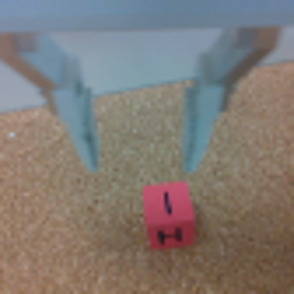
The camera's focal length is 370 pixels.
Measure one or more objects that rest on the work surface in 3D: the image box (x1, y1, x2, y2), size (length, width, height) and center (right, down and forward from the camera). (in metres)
- red cube: [144, 182, 196, 248], [0.037, 0.035, 0.038], [0.016, 0.053, 0.279] m

